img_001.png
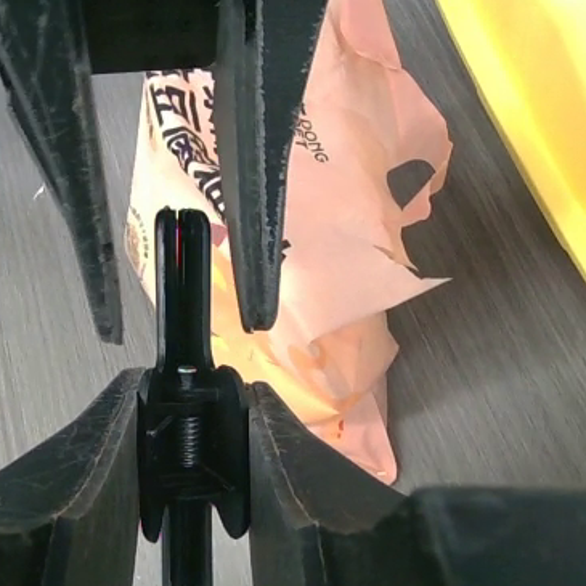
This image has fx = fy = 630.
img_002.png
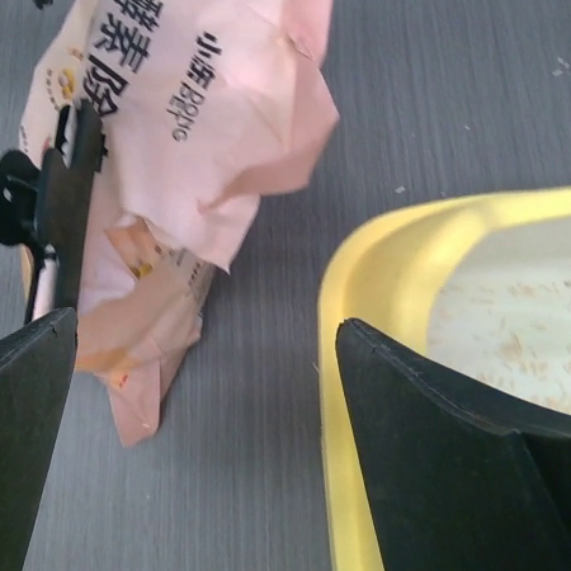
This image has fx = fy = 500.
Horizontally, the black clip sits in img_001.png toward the left.
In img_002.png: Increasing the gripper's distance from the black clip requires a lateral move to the right.
